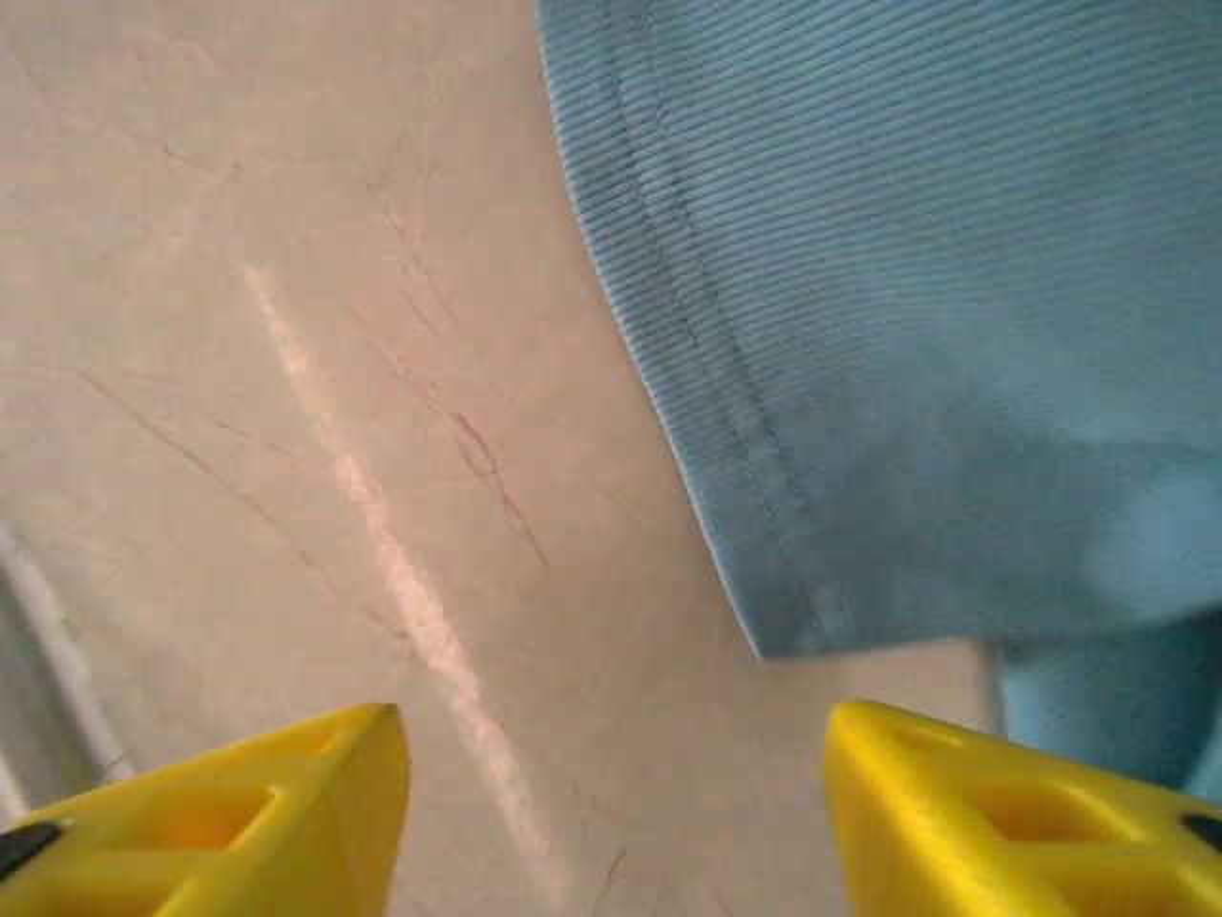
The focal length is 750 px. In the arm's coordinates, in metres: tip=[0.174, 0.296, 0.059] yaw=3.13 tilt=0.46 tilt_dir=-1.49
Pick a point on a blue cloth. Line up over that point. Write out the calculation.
Blue cloth: at (999, 472)
Going straight down, the gripper lands at: (623, 650)
Offset right in the picture ≈ 0.060 m
Offset up in the picture ≈ 0.033 m
Picture right, in the arm's axes = (cos(yaw), sin(yaw)) = (cos(3.13), sin(3.13)) = (-1.000, 0.012)
Picture up, in the arm's axes = (-sin(yaw), cos(yaw)) = (-0.012, -1.000)
Move = offset right · picture right + offset up · picture up = 0.060 · (-1.000, 0.012) + 0.033 · (-0.012, -1.000) = (-0.060, -0.032) m
New position = tip + move = (0.174, 0.296) + (-0.060, -0.032) = (0.114, 0.264) m
Distance to move = √((-0.060)² + (-0.032)²) = 0.068 m
Lined up already (within 0.02 m)? 0.068 ≥ 0.02, so no
